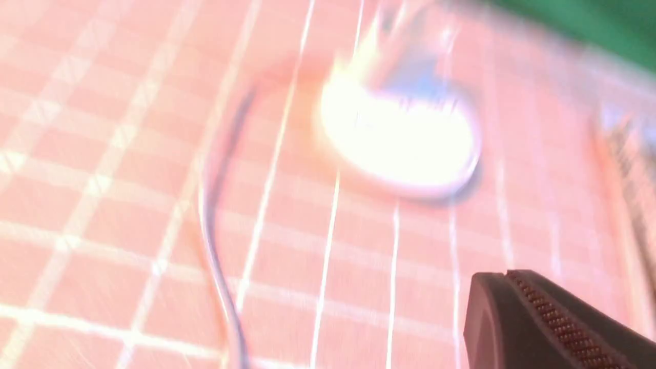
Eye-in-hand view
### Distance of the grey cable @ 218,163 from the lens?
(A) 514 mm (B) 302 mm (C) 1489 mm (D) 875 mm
B

